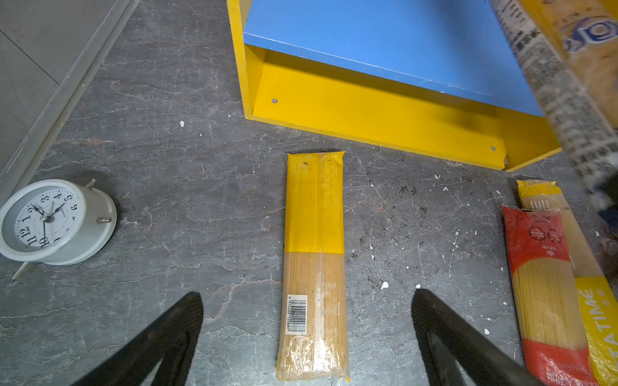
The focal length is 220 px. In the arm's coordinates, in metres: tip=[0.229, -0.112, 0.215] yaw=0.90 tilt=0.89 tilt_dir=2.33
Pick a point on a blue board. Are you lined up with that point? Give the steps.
Blue board: at (434, 44)
Spot straight below the gripper: (279, 292)
Error right in the picture ≈ 0.178 m
Error up in the picture ≈ 0.274 m
Picture right, in the arm's axes = (cos(yaw), sin(yaw)) = (cos(0.90), sin(0.90)) = (0.622, 0.783)
Picture up, in the arm's axes = (-sin(yaw), cos(yaw)) = (-0.783, 0.622)
Move = error right × picture right + error up × picture up = 0.178 × (0.622, 0.783) + 0.274 × (-0.783, 0.622) = (-0.104, 0.310) m
New position = tip + move = (0.229, -0.112) + (-0.104, 0.310) = (0.125, 0.198) m
Length of the move = √((-0.104)² + 0.310²) = 0.327 m
Lined up (within 0.02 m)? 0.327 ≥ 0.02, so no
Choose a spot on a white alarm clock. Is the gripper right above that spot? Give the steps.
White alarm clock: at (59, 216)
Spot straight below the gripper: (279, 292)
Error right in the picture ≈ -0.239 m
Error up in the picture ≈ 0.072 m
Picture right, in the arm's axes = (cos(yaw), sin(yaw)) = (cos(0.90), sin(0.90)) = (0.622, 0.783)
Picture up, in the arm's axes = (-sin(yaw), cos(yaw)) = (-0.783, 0.622)
Move = error right × picture right + error up × picture up = -0.239 × (0.622, 0.783) + 0.072 × (-0.783, 0.622) = (-0.205, -0.142) m
New position = tip + move = (0.229, -0.112) + (-0.205, -0.142) = (0.024, -0.254) m
Length of the move = √((-0.205)² + (-0.142)²) = 0.249 m
Lined up (within 0.02 m)? 0.249 ≥ 0.02, so no
